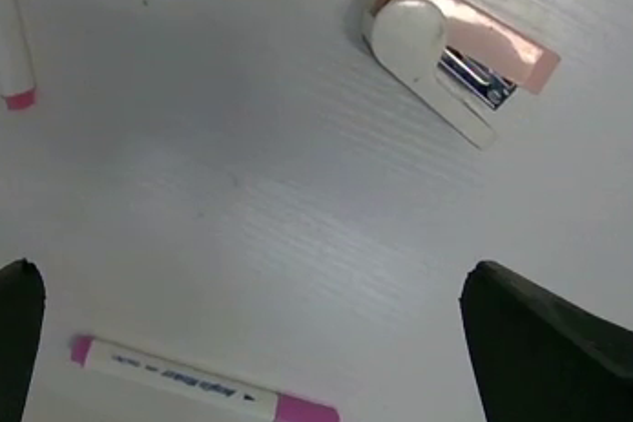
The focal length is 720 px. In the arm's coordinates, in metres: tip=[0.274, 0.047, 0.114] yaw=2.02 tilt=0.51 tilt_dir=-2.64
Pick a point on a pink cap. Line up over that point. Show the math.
Pink cap: at (307, 417)
Where the gripper would land: (264, 109)
Offset right in the picture ≈ 0.019 m
Offset up in the picture ≈ -0.142 m
Picture right, in the arm's axes = (cos(yaw), sin(yaw)) = (cos(2.02), sin(2.02)) = (-0.434, 0.901)
Picture up, in the arm's axes = (-sin(yaw), cos(yaw)) = (-0.901, -0.434)
Move = offset right × picture right + offset up × picture up = 0.019 × (-0.434, 0.901) + (-0.142) × (-0.901, -0.434) = (0.120, 0.079) m
Target = tip + move = (0.274, 0.047) + (0.120, 0.079) = (0.394, 0.126) m
Length of the move = √(0.120² + 0.079²) = 0.144 m
Lined up already (within 0.02 m)? 0.144 ≥ 0.02, so no
